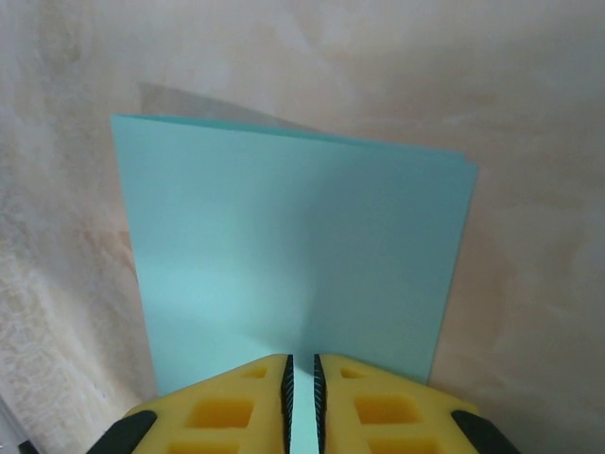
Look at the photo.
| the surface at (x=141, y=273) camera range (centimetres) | 13 |
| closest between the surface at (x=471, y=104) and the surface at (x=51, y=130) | surface at (x=471, y=104) |
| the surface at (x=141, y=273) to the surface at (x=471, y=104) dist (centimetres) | 12 |
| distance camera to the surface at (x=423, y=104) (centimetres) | 6 |
